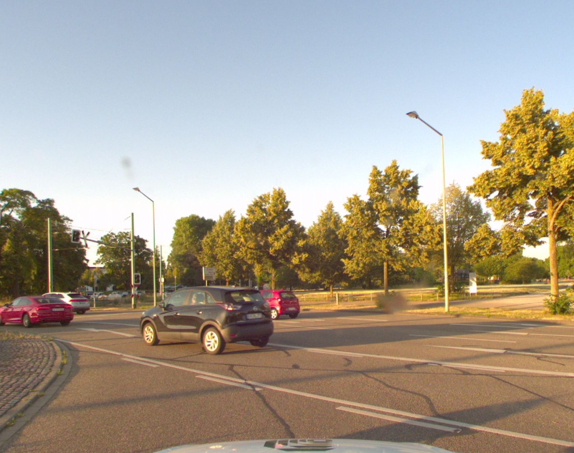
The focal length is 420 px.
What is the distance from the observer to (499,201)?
65.0ft

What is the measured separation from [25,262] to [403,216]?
40883mm

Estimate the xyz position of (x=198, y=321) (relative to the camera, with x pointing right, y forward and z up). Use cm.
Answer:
(-215, 989, -227)

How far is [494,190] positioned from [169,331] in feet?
57.9

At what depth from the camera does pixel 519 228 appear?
67.9ft

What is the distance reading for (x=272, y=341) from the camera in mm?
10397

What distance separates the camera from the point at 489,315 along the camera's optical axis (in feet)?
61.2

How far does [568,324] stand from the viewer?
51.4 ft

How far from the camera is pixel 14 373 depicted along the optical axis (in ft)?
23.1

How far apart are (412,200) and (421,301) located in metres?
9.14

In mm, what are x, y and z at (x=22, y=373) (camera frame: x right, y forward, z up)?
(-4665, 7155, -2555)

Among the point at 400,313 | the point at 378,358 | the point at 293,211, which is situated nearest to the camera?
the point at 378,358

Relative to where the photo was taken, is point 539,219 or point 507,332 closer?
point 507,332

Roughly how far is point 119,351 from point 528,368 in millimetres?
8960

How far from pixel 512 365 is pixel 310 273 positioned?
26.7 metres

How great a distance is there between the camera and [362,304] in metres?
30.8

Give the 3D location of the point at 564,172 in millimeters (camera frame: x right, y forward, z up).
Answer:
(10713, 16358, 2017)

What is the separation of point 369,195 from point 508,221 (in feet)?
26.4

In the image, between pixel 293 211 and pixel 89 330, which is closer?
pixel 89 330

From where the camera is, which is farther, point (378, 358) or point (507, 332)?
point (507, 332)

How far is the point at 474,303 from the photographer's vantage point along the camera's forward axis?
1060 inches

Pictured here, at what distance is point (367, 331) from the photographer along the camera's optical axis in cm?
1390

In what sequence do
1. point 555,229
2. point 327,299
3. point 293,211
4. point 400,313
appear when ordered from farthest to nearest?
point 327,299
point 293,211
point 400,313
point 555,229
